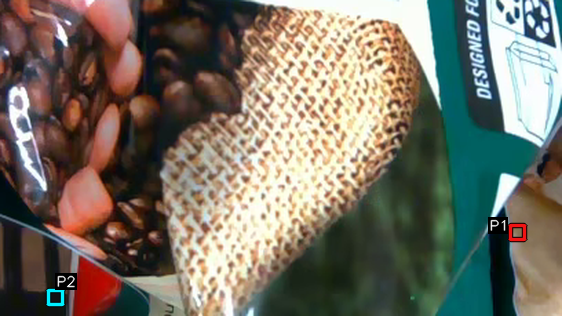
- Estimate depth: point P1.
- 0.240 meters
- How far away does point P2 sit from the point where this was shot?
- 0.186 meters
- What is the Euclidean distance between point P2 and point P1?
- 0.232 meters
